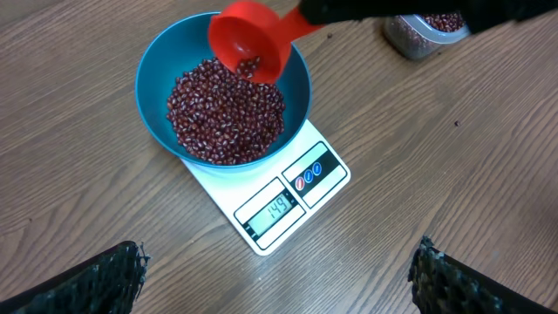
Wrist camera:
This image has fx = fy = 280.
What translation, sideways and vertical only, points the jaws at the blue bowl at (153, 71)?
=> 12.6cm left, then 2.6cm up.
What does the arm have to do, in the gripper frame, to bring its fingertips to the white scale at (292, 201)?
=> 1.5cm right, then 12.0cm down, then 20.7cm forward.
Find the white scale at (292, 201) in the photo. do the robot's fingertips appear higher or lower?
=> Lower.
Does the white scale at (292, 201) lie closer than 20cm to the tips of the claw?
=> No.
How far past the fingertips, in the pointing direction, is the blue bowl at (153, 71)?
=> Around 22.0cm.
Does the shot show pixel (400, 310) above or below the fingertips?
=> Below.
